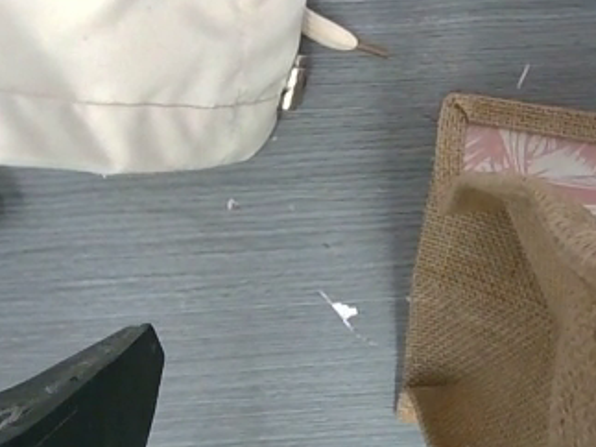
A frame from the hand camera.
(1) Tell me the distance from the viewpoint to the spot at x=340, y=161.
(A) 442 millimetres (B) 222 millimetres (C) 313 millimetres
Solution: C
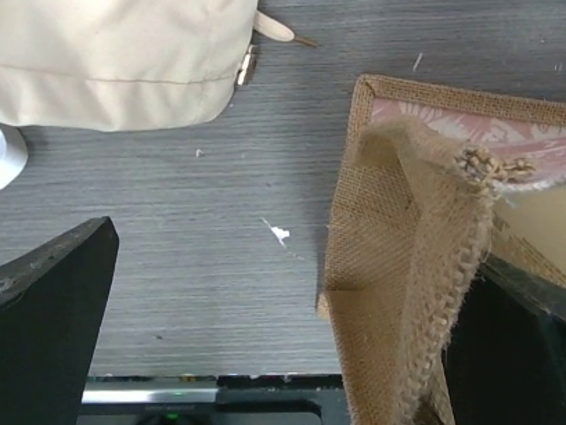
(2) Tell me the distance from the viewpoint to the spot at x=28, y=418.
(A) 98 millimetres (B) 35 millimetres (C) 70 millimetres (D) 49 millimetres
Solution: A
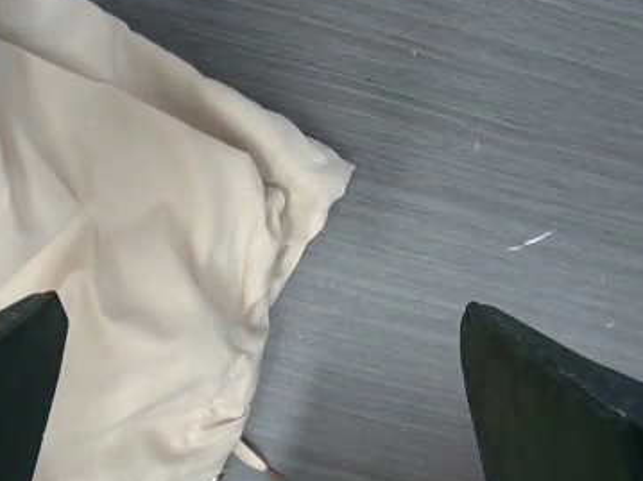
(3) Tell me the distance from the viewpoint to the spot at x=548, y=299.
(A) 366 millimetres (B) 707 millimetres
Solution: A
